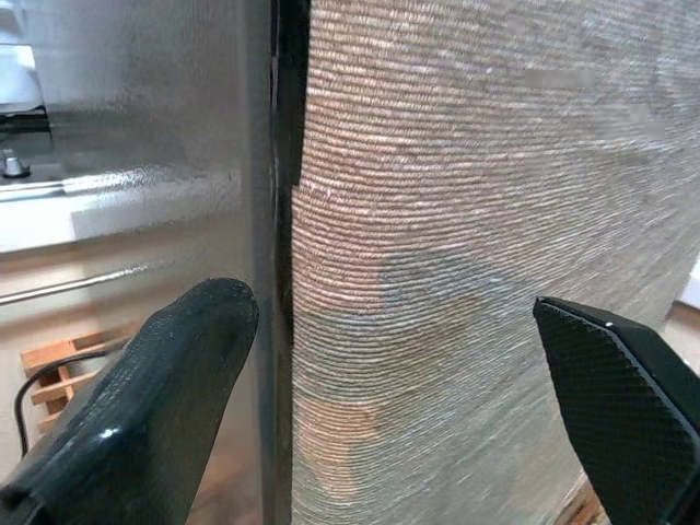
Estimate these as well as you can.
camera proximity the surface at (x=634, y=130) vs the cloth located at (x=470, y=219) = the cloth located at (x=470, y=219)
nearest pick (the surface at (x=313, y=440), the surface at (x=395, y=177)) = the surface at (x=395, y=177)
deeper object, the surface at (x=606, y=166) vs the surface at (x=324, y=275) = the surface at (x=606, y=166)
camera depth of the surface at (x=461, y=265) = 11.2 centimeters
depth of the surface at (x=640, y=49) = 11.9 centimeters
